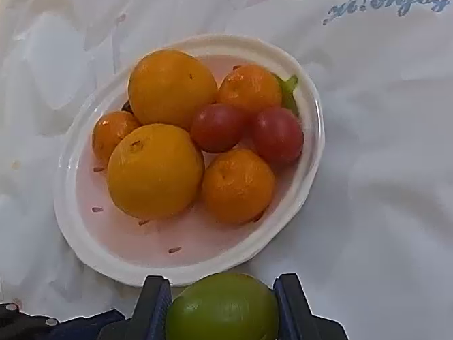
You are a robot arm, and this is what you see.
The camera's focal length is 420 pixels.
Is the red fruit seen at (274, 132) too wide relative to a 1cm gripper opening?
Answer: yes
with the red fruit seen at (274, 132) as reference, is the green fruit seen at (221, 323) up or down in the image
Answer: down
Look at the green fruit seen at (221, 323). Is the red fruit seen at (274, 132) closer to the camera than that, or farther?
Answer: farther
